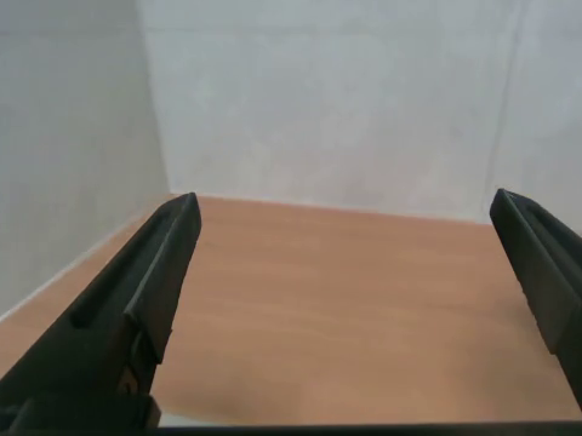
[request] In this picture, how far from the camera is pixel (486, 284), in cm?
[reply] Roughly 68.4 centimeters.
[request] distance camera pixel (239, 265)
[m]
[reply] Somewhere near 0.746 meters.
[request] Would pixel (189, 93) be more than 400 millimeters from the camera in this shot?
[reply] yes
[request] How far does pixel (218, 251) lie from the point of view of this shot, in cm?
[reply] Roughly 79.0 centimeters.
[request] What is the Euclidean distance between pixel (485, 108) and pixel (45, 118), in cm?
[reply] My estimate is 78.1 centimeters.
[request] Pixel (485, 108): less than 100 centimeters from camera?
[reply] yes
